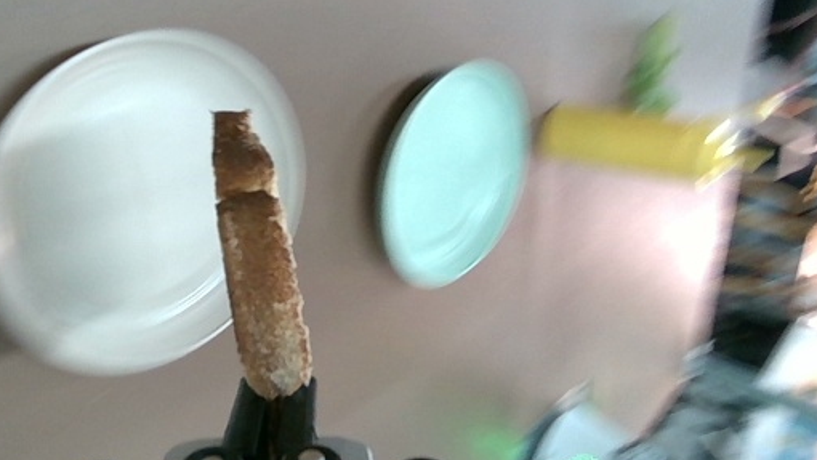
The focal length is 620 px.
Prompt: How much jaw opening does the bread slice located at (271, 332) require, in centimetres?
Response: 1.7 centimetres.

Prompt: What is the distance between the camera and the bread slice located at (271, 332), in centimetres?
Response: 14.7 centimetres.

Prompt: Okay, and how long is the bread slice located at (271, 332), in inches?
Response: 3.1 inches.

